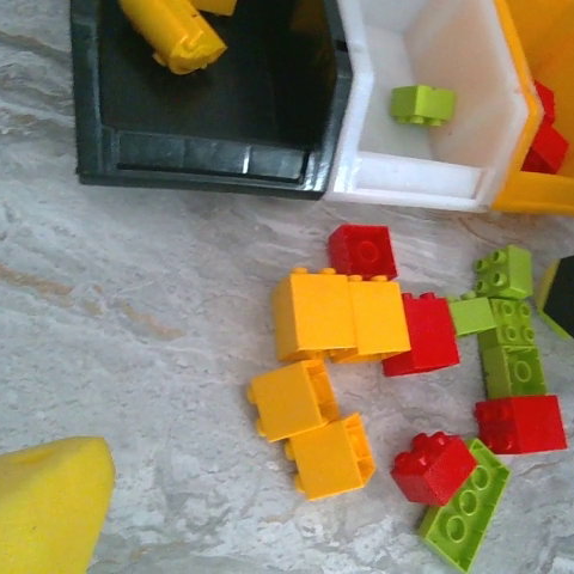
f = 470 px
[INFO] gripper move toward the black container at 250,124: left by 5.8 centimeters, up by 3.8 centimeters, forward by 22.9 centimeters
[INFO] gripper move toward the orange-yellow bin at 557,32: right by 17.6 centimeters, up by 9.7 centimeters, forward by 37.4 centimeters
